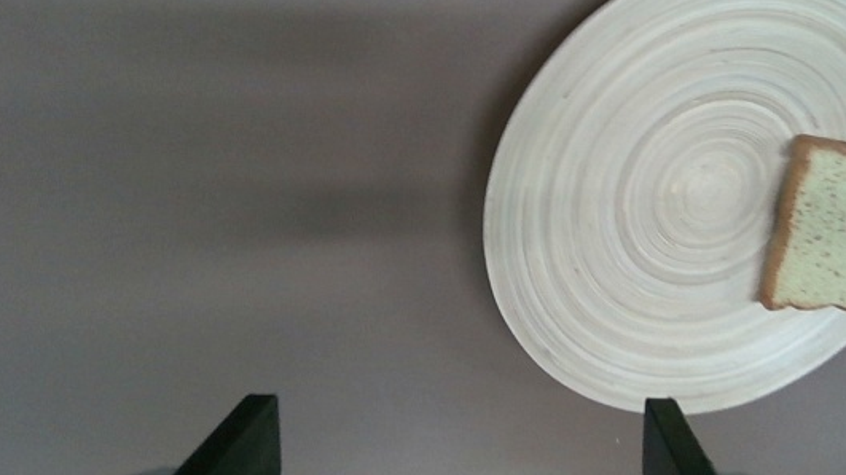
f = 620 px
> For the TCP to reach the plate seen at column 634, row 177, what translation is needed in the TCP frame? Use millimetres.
89 millimetres to the right / 43 millimetres up / 212 millimetres forward.
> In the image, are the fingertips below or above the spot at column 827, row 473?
Above.
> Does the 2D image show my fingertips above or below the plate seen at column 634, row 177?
Below.
